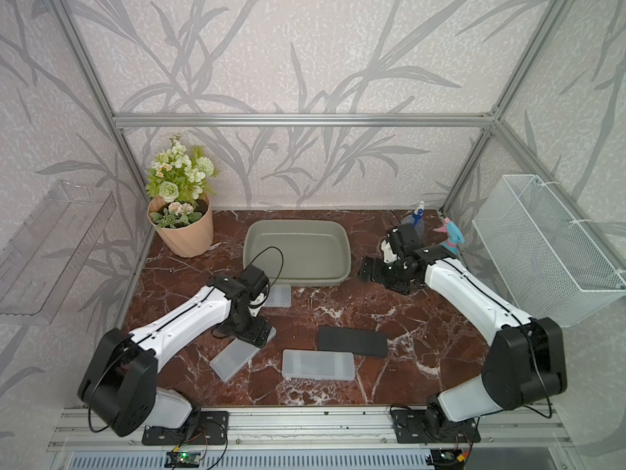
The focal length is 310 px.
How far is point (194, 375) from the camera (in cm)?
83.3
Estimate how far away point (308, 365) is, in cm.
83.4
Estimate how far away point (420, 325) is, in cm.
92.8
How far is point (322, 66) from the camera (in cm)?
86.6
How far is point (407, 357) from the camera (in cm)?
86.8
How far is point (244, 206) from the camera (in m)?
1.271
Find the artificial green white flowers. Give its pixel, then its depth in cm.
(178, 178), 91.9 cm
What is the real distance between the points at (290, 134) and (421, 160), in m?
0.486
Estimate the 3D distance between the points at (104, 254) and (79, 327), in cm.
22.7
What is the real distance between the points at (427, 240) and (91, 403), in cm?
109.1
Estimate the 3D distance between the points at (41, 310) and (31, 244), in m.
0.213
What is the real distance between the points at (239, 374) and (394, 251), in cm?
52.2
